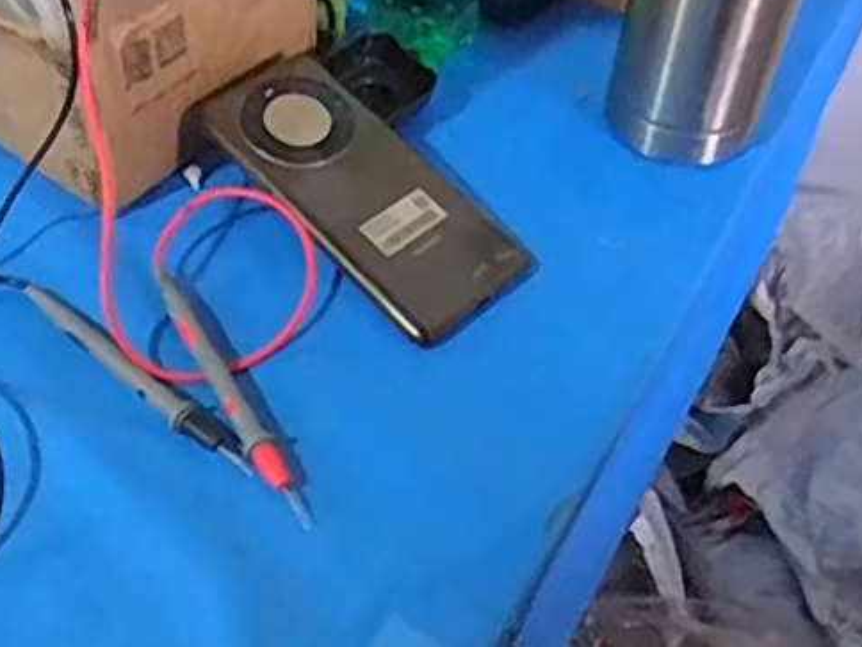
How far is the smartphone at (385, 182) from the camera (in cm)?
53.1
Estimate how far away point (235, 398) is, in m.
0.47
